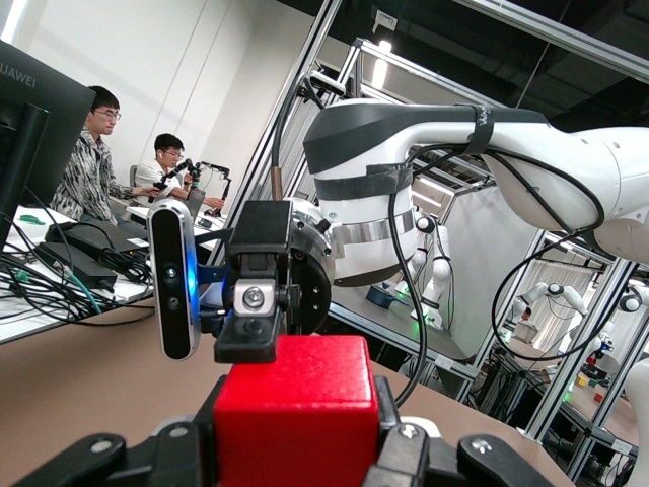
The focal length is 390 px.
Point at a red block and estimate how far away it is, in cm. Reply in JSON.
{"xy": [296, 418], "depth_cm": 11.7}
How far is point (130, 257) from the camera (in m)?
1.06
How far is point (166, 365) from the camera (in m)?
0.71
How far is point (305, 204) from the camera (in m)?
0.43
